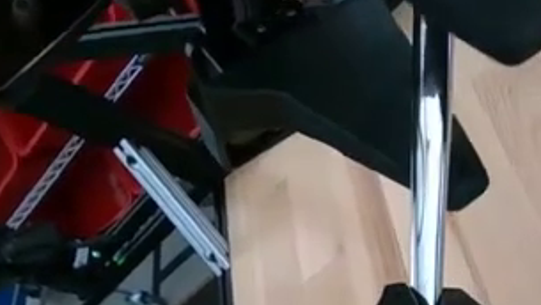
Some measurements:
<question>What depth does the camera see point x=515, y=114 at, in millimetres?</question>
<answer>Roughly 330 millimetres</answer>
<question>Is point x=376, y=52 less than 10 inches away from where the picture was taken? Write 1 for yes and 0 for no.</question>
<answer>1</answer>
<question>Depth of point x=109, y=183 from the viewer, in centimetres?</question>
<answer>Roughly 192.9 centimetres</answer>
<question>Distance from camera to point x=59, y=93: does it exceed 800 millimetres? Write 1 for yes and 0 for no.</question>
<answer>0</answer>
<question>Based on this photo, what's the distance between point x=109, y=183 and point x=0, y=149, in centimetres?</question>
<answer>Roughly 30.6 centimetres</answer>
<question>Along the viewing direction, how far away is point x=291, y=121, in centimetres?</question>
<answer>Roughly 15.3 centimetres</answer>
